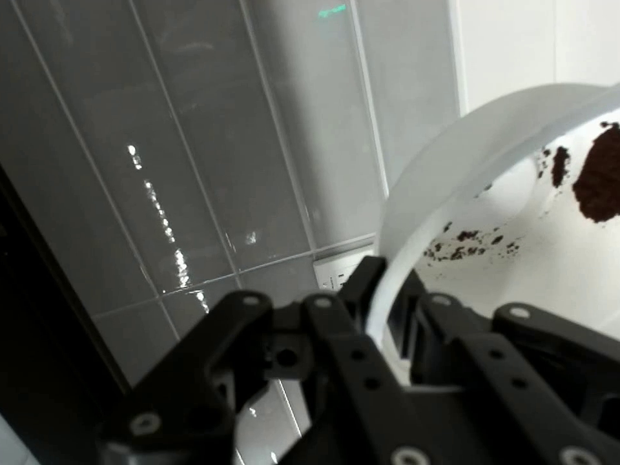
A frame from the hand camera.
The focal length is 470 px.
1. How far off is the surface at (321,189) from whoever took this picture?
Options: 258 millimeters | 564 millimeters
564 millimeters
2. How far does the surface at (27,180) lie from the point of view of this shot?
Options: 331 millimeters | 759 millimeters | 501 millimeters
501 millimeters
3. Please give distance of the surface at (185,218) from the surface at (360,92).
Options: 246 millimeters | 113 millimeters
246 millimeters
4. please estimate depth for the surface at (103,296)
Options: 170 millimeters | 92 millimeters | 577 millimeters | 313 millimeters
577 millimeters
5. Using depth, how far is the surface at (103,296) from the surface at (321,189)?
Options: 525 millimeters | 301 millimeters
301 millimeters
